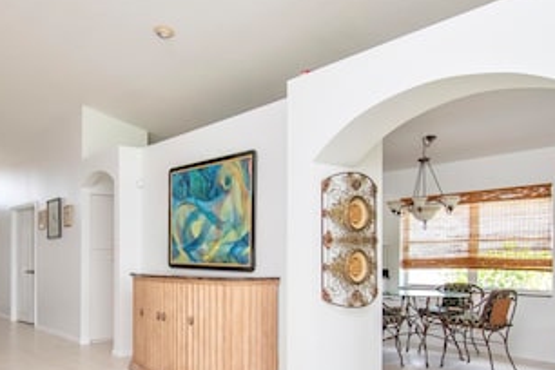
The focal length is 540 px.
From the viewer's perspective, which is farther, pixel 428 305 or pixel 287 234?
pixel 428 305

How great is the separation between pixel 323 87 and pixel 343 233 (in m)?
0.96

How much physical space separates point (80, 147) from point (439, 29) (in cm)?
477

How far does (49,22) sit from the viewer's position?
15.7 ft

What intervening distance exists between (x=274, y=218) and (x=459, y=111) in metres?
2.16

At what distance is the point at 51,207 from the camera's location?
716 cm

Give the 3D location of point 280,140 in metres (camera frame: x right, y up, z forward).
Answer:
(-0.01, 0.34, 4.44)

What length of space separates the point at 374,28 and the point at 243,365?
2.69 metres

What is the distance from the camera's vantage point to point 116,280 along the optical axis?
5.78 metres

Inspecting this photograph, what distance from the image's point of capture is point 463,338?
21.1 ft

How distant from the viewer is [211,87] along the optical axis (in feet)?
18.4

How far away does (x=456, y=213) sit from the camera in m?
7.02

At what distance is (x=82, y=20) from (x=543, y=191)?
197 inches

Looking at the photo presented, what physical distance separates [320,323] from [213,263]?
1.55 meters

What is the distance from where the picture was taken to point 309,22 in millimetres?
4397

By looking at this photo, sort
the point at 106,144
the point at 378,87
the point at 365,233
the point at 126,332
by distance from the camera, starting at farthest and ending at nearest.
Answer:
the point at 106,144, the point at 126,332, the point at 365,233, the point at 378,87

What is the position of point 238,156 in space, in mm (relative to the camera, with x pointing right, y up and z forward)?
(-360, 230, 4729)

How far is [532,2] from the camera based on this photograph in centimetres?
279

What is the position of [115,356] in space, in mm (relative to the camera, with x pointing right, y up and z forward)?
(-1766, -1873, 5497)

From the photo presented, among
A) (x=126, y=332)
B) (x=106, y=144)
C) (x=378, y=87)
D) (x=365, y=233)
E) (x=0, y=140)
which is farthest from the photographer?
(x=0, y=140)

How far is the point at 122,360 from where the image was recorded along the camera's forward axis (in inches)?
210

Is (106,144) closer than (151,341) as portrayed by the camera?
No

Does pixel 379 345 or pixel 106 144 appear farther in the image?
pixel 106 144
